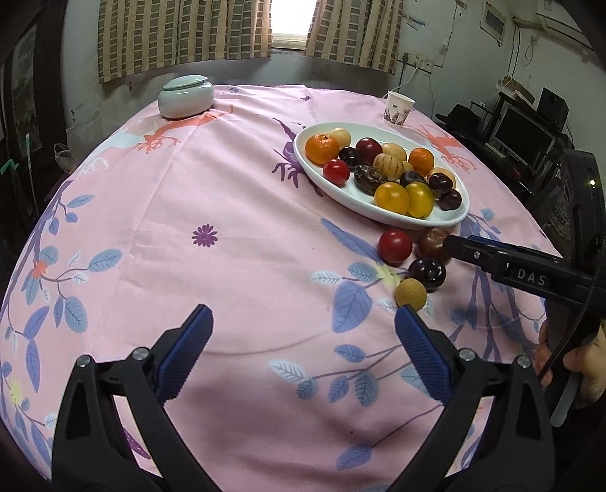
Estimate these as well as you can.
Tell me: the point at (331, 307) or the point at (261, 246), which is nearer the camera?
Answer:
The point at (331, 307)
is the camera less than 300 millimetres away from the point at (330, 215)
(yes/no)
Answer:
Yes
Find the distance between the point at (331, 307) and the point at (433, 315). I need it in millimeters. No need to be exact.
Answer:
93 millimetres
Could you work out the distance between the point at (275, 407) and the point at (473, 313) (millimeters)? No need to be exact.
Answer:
196 millimetres
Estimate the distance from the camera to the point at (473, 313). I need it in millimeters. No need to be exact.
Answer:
175 millimetres
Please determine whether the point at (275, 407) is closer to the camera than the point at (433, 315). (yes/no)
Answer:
Yes
